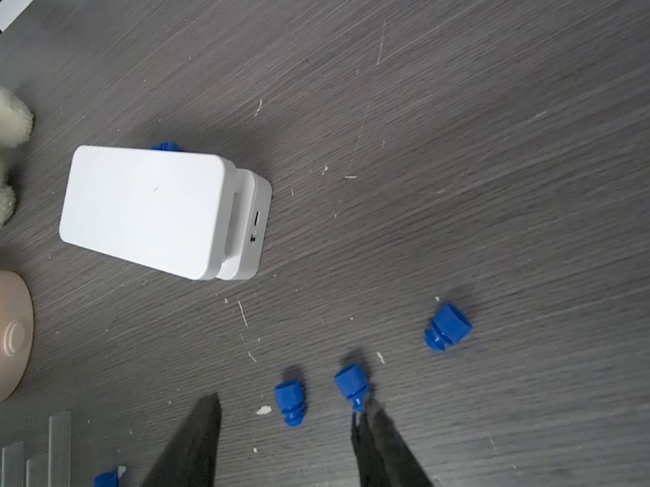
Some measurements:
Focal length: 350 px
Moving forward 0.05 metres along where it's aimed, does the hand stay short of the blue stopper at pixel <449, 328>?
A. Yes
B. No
A
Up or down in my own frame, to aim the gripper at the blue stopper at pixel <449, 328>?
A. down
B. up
A
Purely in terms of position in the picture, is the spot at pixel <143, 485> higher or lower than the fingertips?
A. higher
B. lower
B
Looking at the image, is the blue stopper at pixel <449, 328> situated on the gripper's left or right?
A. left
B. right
B
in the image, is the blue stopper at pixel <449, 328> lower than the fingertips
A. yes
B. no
B
